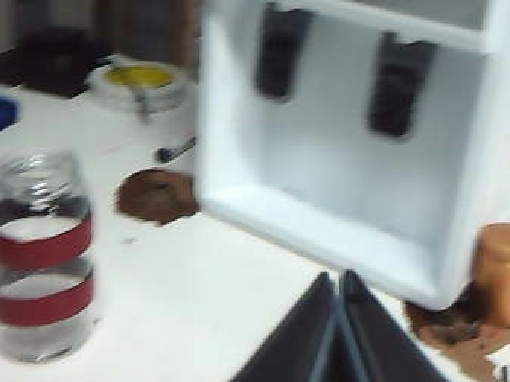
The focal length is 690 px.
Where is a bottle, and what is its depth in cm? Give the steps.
Pixel: (35, 207)
Opposite edges: (33, 151), (44, 359)
Size in the image = √((44 - 33)² + (359 - 151)²) = 208 px
True size ≈ 13.2 cm
Distance from the camera = focal length · true size / size in the image = 690 · 13.2 / 208 = 43.8 cm
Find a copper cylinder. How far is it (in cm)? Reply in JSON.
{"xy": [506, 254], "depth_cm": 50.7}
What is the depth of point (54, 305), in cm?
42.3
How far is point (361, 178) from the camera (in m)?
0.582
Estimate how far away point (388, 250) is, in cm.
56.7
